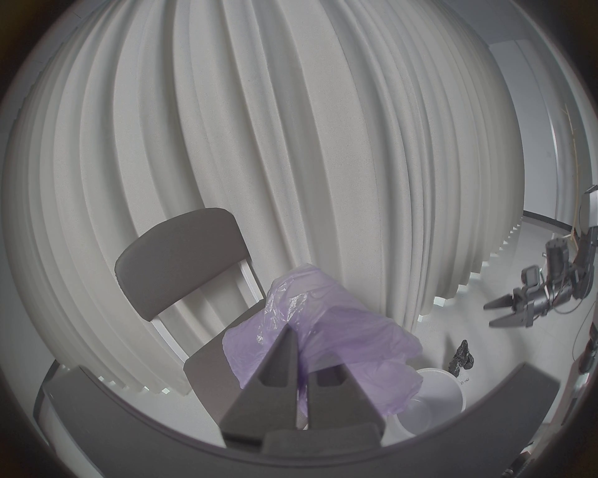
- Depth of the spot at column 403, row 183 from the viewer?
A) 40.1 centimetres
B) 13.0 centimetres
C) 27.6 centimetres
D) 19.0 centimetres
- A
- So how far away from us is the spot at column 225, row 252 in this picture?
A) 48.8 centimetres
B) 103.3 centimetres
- A
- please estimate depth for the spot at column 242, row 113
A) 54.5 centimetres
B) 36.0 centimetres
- B
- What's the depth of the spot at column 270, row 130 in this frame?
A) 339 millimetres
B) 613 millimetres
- A
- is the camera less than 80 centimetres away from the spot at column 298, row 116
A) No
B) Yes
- B
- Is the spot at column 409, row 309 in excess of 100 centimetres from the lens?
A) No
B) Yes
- A
